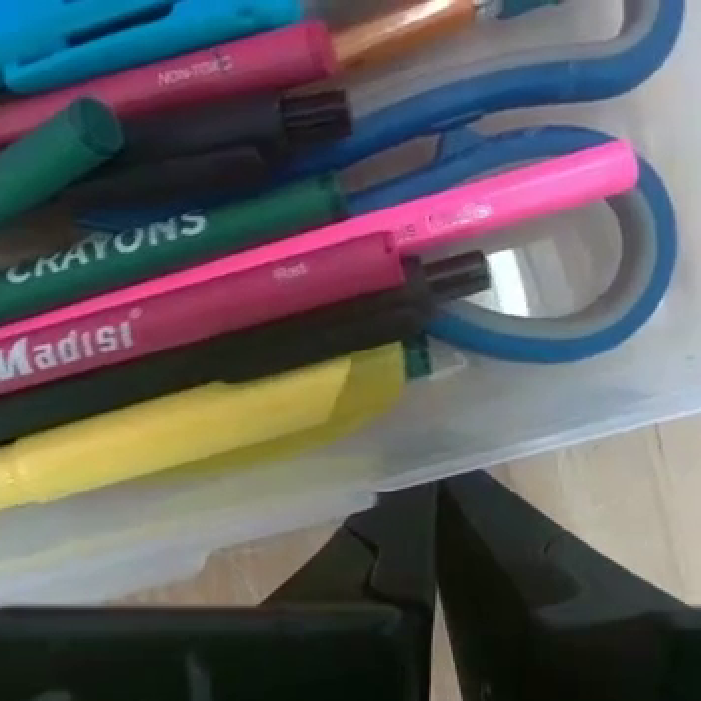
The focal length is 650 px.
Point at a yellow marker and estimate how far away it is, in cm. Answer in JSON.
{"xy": [130, 437], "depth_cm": 9.0}
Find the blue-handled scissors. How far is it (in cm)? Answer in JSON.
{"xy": [604, 279], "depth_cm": 11.2}
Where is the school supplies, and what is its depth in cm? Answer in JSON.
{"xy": [110, 298], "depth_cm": 9.0}
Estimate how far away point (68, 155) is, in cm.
8.3
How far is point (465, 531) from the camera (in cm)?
7.9
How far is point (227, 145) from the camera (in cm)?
9.1
